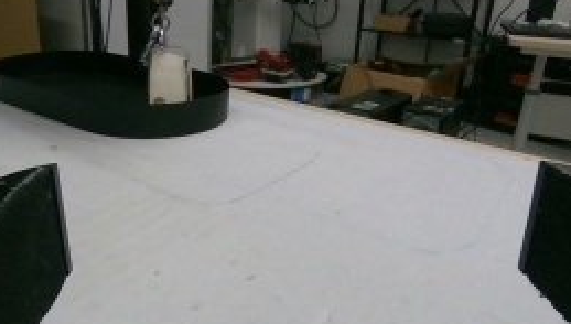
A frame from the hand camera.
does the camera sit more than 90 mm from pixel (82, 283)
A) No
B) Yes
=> B) Yes
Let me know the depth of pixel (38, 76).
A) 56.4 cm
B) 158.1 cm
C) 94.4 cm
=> A) 56.4 cm
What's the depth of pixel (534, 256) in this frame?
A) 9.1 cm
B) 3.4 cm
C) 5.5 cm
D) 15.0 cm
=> A) 9.1 cm
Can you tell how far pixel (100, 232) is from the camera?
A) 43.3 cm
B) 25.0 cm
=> B) 25.0 cm
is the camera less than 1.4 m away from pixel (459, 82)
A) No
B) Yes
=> A) No
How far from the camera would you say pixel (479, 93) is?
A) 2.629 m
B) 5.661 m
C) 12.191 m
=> A) 2.629 m
